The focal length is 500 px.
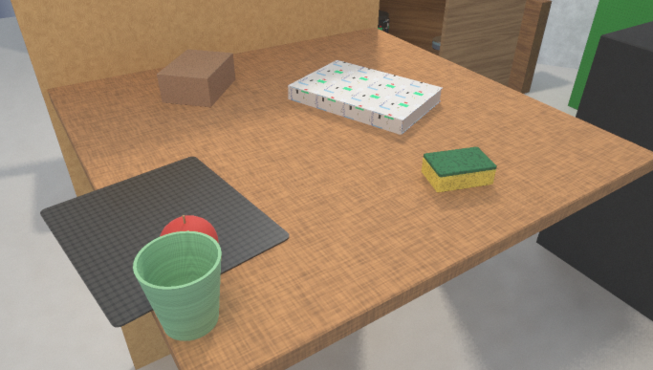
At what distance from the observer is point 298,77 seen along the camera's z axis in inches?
42.33

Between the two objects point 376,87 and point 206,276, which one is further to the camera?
point 376,87

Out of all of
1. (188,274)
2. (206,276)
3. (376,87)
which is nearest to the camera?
(206,276)

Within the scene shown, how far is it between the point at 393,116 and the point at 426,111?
0.109 metres

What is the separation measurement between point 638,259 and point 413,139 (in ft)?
3.957

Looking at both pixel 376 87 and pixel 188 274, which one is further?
pixel 376 87

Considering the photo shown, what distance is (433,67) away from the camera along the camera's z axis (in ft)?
3.724

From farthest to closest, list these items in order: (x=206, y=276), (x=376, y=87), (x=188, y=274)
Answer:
(x=376, y=87) > (x=188, y=274) > (x=206, y=276)

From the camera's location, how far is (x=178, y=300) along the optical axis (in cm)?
46.8

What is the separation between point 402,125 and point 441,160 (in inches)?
5.65

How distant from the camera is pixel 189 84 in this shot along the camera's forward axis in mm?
934

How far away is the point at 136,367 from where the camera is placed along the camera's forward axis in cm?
150.5

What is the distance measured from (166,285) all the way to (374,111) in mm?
489

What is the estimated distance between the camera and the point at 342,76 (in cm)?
100.9

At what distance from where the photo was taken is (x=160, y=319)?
502 millimetres

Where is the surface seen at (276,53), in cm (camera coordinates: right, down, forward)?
(-11.7, -31.1, 119.7)

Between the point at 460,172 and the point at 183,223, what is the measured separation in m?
0.385

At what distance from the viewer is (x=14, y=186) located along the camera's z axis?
228.3 centimetres

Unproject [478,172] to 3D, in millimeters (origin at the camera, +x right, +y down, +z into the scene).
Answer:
(221, -18, 726)

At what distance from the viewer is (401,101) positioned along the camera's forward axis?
0.916m

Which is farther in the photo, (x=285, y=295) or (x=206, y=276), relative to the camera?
(x=285, y=295)

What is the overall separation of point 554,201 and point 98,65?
35.20 inches

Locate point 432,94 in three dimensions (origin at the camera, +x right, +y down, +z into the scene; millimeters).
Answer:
(201, -172, 945)
